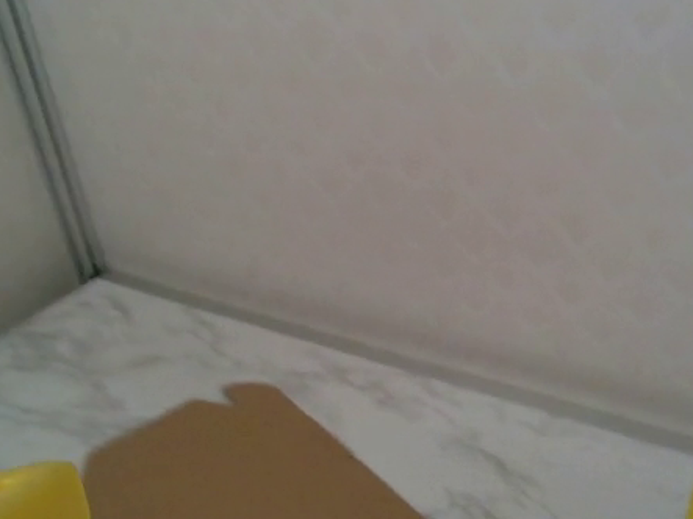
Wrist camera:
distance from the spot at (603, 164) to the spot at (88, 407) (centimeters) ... 56
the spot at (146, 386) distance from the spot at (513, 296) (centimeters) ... 41
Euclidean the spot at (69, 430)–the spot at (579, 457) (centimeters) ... 50
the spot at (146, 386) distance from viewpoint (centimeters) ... 69
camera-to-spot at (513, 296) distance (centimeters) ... 60
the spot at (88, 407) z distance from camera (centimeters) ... 67
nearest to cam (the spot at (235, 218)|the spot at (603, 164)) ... spot at (603, 164)
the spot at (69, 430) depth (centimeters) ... 64
